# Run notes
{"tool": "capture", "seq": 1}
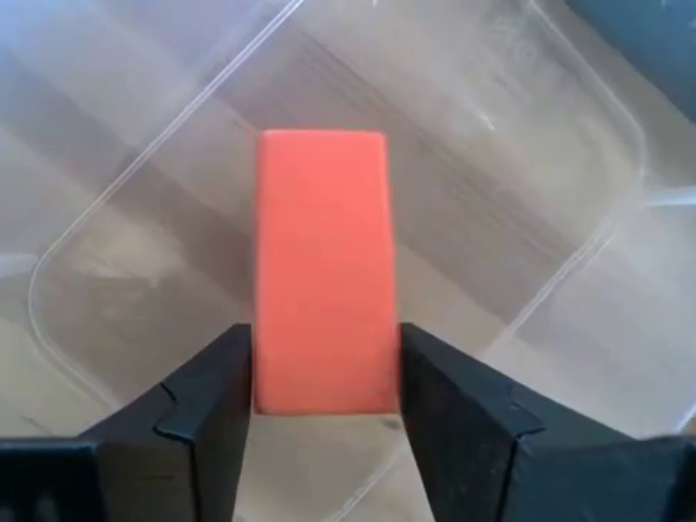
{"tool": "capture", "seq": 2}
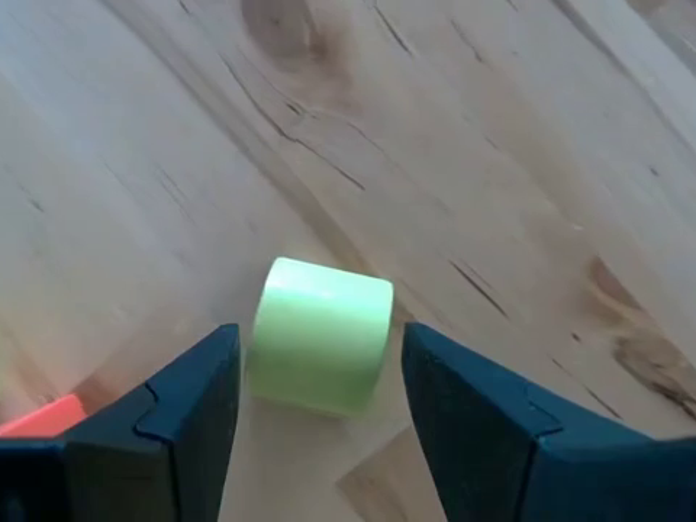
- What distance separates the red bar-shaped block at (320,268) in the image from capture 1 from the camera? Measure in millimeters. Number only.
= 102
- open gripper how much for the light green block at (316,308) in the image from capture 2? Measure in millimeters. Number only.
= 29
